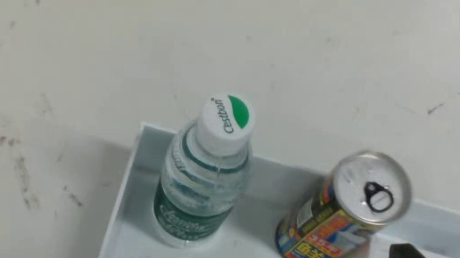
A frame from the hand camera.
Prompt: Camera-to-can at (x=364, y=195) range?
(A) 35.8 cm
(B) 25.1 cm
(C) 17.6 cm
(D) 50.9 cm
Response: A

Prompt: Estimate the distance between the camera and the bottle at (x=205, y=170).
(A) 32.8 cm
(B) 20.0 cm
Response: A

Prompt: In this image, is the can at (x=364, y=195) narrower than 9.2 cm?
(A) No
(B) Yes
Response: B

